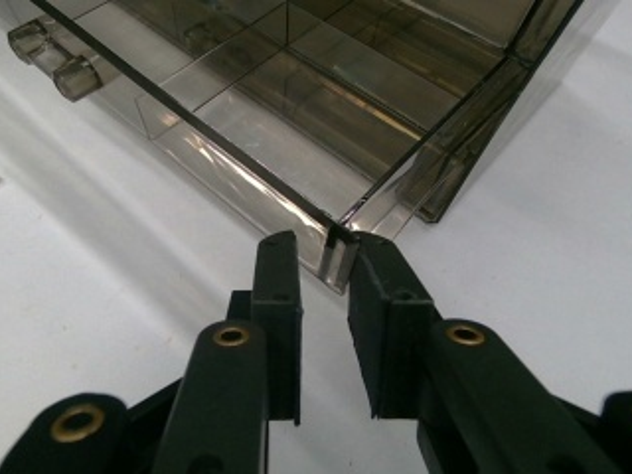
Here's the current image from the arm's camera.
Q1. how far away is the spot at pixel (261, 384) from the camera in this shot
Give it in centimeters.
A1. 5.8 centimeters

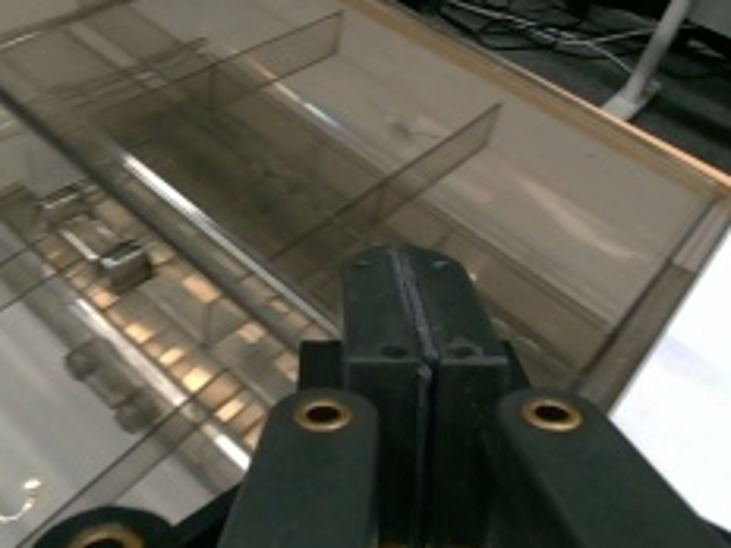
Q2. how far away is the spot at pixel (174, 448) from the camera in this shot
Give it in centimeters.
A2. 21.3 centimeters

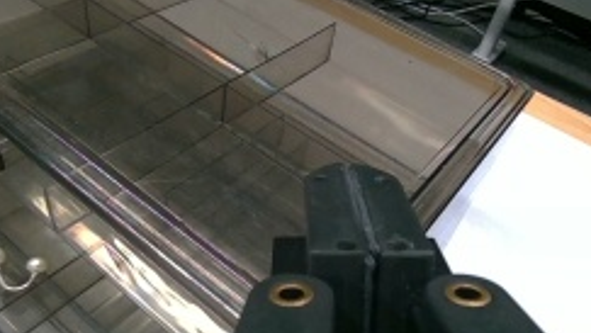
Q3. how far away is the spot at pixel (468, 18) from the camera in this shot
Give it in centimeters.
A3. 185.9 centimeters

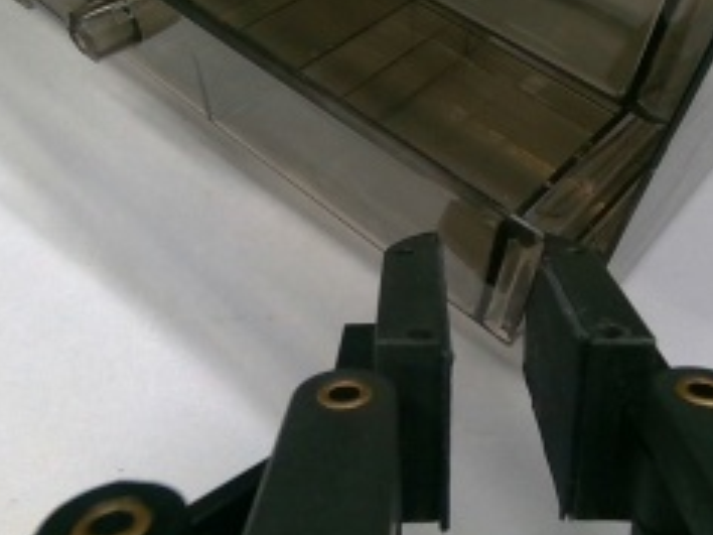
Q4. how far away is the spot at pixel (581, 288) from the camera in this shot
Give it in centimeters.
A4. 8.2 centimeters

